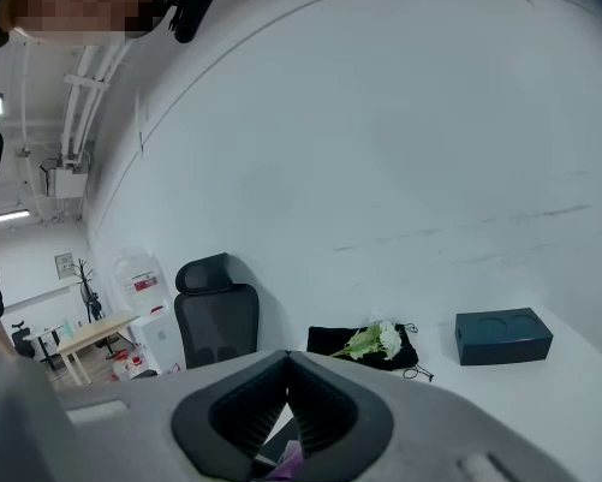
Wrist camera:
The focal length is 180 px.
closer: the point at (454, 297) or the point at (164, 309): point at (454, 297)
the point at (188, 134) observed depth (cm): 85
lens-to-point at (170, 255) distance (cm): 103
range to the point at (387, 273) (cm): 54
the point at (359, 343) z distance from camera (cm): 46
